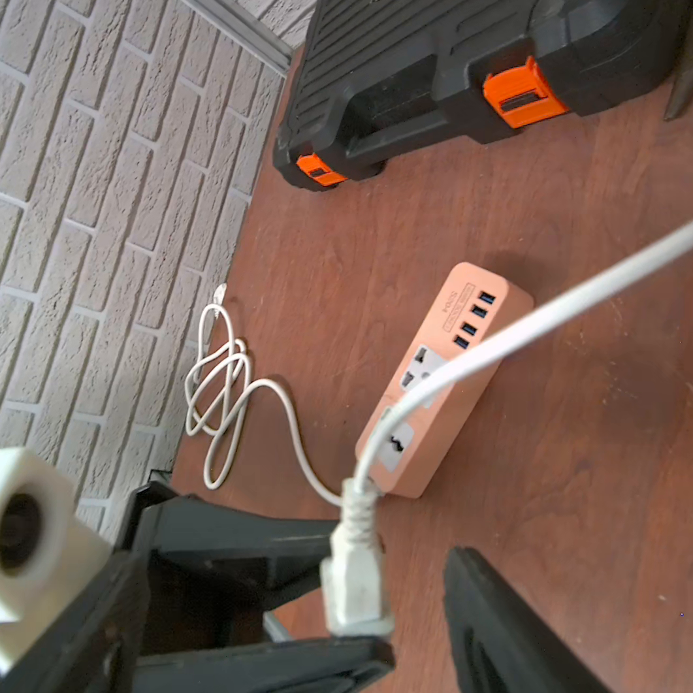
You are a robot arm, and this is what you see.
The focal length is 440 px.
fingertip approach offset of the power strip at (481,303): 20.6 centimeters
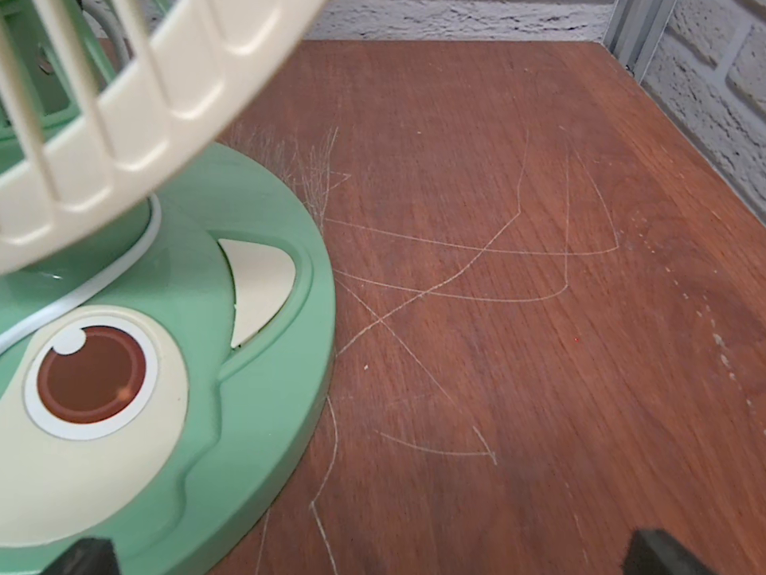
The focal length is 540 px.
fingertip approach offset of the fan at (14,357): 8.4 centimeters
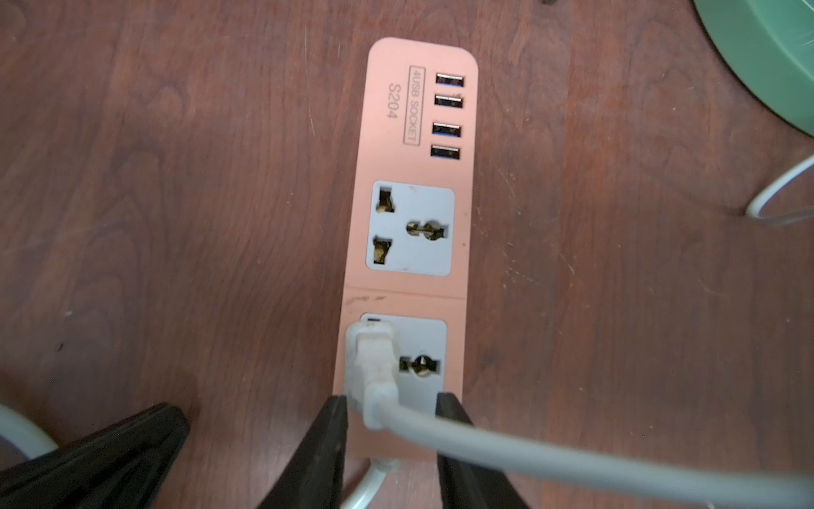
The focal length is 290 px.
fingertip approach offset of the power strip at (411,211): 6.9 centimeters
